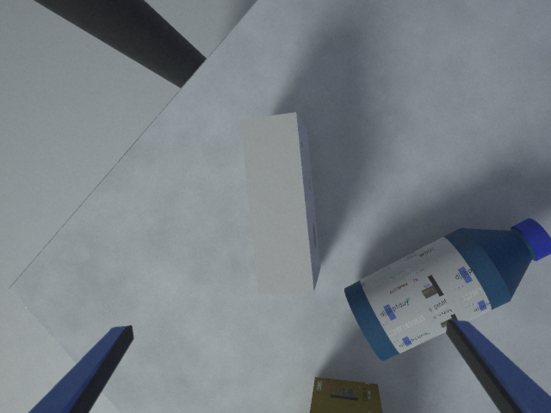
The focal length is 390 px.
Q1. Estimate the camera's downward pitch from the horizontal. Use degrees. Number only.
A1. 80

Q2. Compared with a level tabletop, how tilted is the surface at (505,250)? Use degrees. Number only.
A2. 38

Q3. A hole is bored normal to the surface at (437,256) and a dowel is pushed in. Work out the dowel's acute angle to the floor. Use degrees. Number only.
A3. 35

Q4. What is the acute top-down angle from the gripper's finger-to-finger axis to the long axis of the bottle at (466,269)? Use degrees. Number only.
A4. 29

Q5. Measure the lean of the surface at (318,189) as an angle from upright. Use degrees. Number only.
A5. 90

